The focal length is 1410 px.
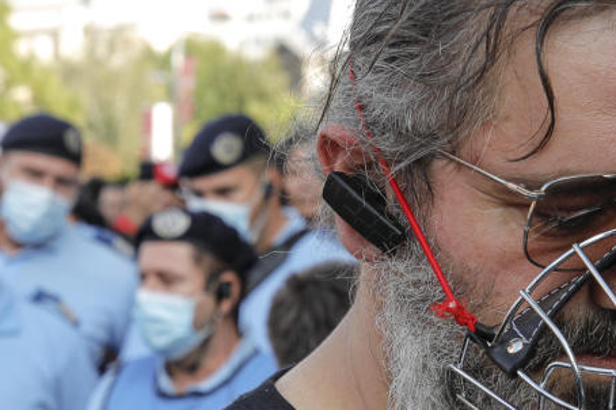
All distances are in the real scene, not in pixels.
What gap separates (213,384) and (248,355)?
197mm

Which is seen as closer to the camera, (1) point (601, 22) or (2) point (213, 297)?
(1) point (601, 22)

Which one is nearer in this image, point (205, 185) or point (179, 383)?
point (179, 383)

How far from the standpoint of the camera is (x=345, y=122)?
1706mm

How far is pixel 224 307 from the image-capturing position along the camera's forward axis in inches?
175

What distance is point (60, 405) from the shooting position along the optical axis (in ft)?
16.0

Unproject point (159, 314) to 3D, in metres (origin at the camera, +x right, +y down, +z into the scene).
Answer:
(-0.46, 0.34, 4.46)

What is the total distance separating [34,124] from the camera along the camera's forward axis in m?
6.53

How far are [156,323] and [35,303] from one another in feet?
3.02

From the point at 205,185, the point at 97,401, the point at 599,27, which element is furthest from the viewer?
the point at 205,185

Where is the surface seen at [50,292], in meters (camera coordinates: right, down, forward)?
(-1.03, 0.35, 5.81)

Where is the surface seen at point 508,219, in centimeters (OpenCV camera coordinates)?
(21, 2, 151)

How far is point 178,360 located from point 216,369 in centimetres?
13

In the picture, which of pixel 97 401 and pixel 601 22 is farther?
pixel 97 401

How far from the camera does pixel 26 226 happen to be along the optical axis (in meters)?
6.16

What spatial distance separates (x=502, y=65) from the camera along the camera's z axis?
148 cm

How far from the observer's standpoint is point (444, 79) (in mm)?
1532

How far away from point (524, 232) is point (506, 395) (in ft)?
0.58

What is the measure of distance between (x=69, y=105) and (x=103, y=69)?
814 cm

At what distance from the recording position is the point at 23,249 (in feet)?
20.7

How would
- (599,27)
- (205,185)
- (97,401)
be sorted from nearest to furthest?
(599,27) → (97,401) → (205,185)

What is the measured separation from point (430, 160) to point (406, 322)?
0.18 meters

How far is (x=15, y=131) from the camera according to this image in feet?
21.5
